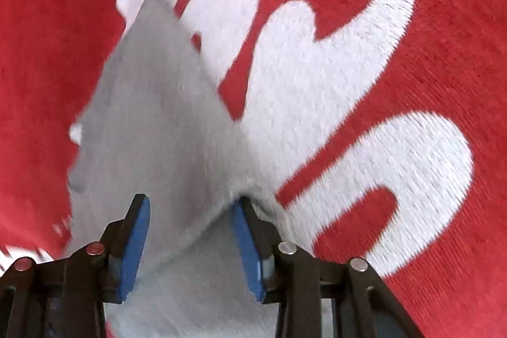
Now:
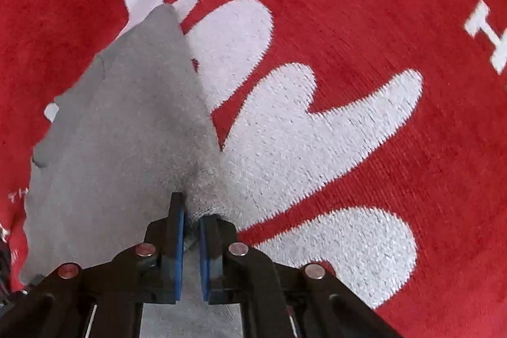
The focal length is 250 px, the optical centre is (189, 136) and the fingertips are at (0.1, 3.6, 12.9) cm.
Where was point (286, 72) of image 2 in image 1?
[283, 13]
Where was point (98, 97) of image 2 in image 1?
[113, 106]
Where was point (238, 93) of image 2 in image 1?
[244, 48]
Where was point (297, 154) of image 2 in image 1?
[318, 84]
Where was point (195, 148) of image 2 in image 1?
[216, 117]
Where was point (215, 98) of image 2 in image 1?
[225, 60]
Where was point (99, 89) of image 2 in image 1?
[113, 98]
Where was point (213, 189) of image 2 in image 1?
[245, 151]
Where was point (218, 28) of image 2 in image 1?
out of view
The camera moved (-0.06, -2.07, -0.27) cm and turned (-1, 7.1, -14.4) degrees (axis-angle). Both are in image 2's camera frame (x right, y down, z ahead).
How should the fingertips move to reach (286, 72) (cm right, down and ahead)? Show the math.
Match in image 1: (283, 13)
Lens distortion: too large to triangulate
Depth ≈ 12.0 cm
Right of the camera ≈ 5.0 cm
Down from the camera ≈ -3.3 cm
From the fingertips = (right, down, depth) - fingertips = (5.0, -3.3, 12.0) - (0.1, 3.6, 12.9) = (4.9, -6.9, -0.9) cm
Between the fingers? no
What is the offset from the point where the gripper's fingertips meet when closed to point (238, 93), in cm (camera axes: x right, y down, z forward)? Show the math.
Match in image 1: (244, 48)
Lens distortion: too large to triangulate
Depth ≈ 13.7 cm
Right of the camera = (x - centre x) · depth / focal length = (238 - 189) · 13.7 / 250 = 2.7 cm
Down from the camera = (y - centre y) · depth / focal length = (93 - 136) · 13.7 / 250 = -2.4 cm
From the fingertips = (right, down, depth) - fingertips = (2.7, -2.4, 13.7) - (0.1, 3.6, 12.9) = (2.6, -6.0, 0.8) cm
Between the fingers? no
